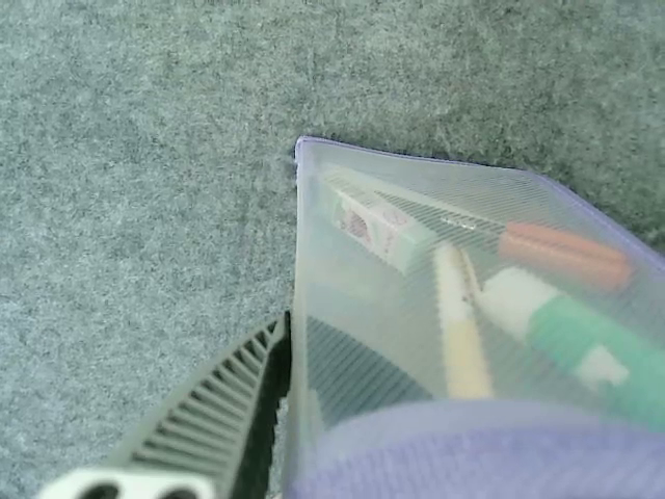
**The grey desk seen at (136, 208) and the spot at (503, 47): distance? Use centimetres. Tell me briefly.**
Estimated: 21.0cm.

**How far does the camera sit from the spot at (411, 66)? Use centimetres. Tell me briefly.**
24.7cm.

**If I'm looking through this camera, how far away is the spot at (43, 390)? Use centimetres. Tell me briefly.**
Close to 25.4cm.

**Say the depth of the spot at (271, 241). Use centimetres. Tell me briefly.**
Depth: 25.1cm.

